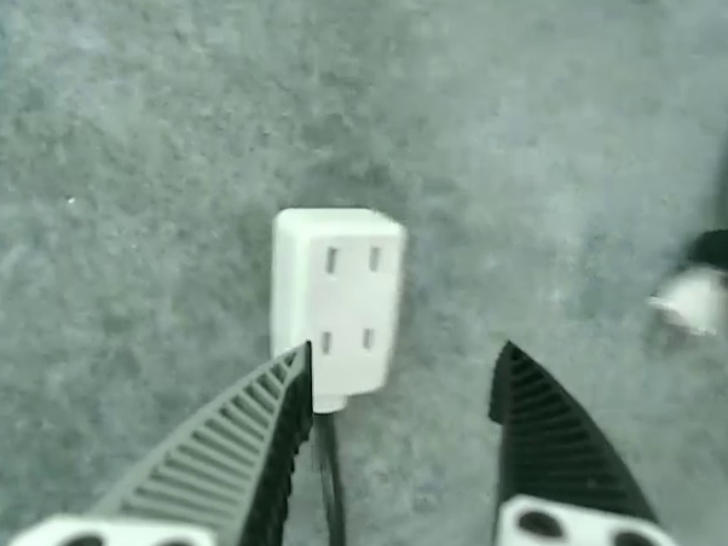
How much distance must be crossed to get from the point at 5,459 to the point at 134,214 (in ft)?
0.208

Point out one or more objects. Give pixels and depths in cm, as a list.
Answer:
- white outlet block (338,297): 13.7 cm

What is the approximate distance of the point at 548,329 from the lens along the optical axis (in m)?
0.199

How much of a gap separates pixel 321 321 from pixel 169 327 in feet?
0.127

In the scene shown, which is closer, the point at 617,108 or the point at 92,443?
the point at 92,443

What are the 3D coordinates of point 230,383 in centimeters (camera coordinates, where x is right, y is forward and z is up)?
(-3.6, 14.8, -3.0)

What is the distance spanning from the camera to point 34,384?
0.127m

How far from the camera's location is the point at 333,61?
0.505 ft

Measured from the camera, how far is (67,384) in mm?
130

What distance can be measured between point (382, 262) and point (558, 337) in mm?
94

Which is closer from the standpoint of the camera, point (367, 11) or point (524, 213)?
point (367, 11)

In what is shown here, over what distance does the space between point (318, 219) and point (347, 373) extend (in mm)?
41

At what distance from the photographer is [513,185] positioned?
187 millimetres

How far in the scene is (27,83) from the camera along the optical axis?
122 millimetres

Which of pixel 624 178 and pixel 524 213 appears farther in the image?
pixel 624 178

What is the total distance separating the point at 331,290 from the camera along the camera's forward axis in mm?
136

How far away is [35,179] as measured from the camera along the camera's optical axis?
124 millimetres

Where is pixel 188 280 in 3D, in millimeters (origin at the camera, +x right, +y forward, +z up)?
(-45, 141, -2)
